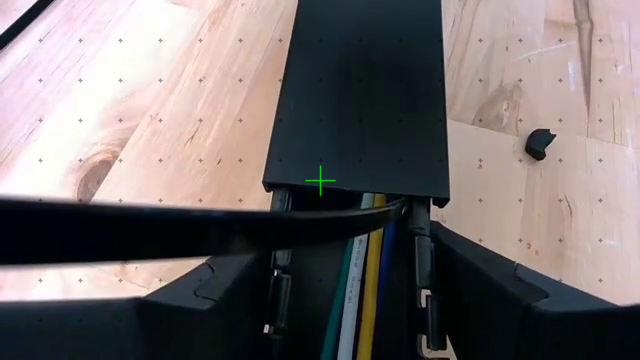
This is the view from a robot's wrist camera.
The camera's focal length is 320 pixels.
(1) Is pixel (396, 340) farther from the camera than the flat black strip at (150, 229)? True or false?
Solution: True
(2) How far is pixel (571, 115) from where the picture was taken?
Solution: Approximately 14.9 cm
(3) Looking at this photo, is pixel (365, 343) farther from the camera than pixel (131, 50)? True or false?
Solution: False
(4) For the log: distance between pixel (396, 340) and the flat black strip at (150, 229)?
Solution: Approximately 7.7 cm
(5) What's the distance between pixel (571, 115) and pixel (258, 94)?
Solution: Approximately 14.8 cm
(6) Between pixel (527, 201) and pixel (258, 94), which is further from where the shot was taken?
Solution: Pixel (258, 94)
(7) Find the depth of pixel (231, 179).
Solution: Approximately 14.3 cm
